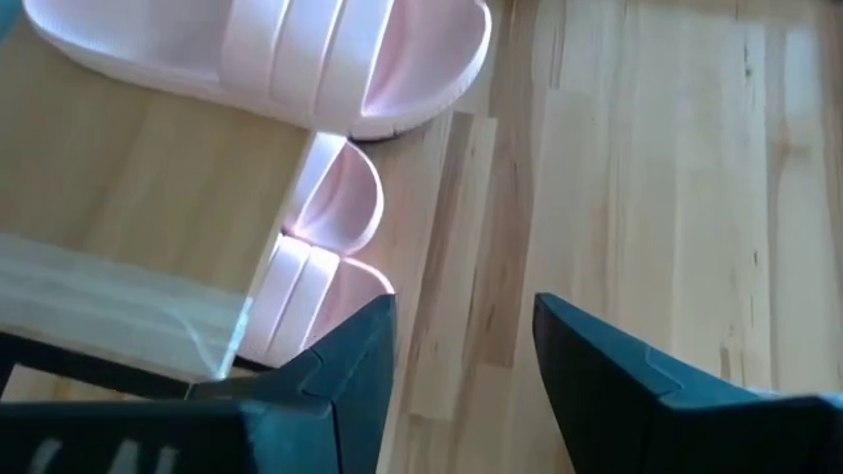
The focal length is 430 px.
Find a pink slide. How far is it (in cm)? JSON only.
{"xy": [352, 67], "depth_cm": 20.4}
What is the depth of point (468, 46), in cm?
23.8
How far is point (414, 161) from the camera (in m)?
0.405
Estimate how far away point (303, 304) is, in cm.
31.7
